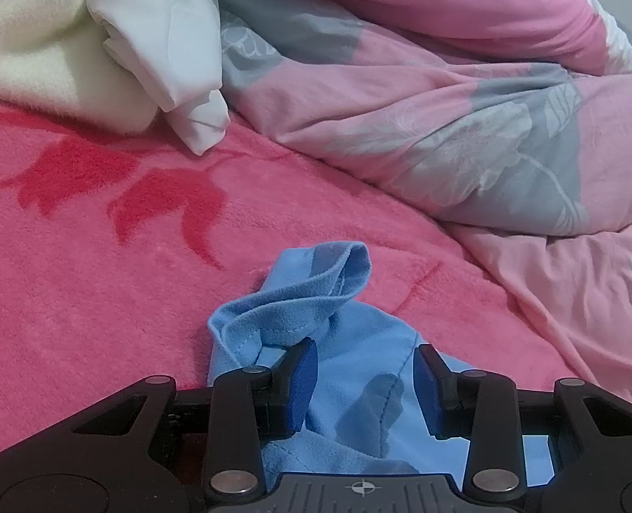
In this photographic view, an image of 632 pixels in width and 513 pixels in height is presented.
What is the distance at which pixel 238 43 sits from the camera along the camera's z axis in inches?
11.39

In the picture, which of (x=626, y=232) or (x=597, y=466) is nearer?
(x=597, y=466)

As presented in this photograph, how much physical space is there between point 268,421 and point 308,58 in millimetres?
282

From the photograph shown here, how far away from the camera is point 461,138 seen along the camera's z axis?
0.30 metres

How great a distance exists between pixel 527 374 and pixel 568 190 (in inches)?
6.83

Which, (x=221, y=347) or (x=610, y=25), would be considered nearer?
(x=221, y=347)

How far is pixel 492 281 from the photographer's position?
1.050 ft

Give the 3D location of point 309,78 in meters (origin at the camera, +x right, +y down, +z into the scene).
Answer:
(-0.007, -0.124, 0.293)

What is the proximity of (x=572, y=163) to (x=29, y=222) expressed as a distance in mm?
375

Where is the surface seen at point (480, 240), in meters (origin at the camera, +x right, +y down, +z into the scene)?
(0.128, -0.013, 0.331)

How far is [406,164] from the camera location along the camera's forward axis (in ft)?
0.98

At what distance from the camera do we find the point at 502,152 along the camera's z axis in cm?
30.5

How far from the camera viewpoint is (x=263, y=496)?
0.07 m

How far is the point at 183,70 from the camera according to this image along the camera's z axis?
0.20m

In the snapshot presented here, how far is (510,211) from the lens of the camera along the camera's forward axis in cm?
32.5

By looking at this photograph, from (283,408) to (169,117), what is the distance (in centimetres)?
17.3

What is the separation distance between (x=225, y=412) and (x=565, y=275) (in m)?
0.32

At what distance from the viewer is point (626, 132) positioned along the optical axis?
0.33 meters

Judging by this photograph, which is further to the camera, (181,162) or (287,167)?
(287,167)

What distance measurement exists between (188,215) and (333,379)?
94 mm

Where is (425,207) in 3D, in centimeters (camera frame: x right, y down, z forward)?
(8.2, -3.7, 32.4)

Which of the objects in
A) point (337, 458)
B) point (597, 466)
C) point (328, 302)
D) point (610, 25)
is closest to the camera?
point (597, 466)

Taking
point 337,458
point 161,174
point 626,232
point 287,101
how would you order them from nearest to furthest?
point 337,458 < point 161,174 < point 287,101 < point 626,232
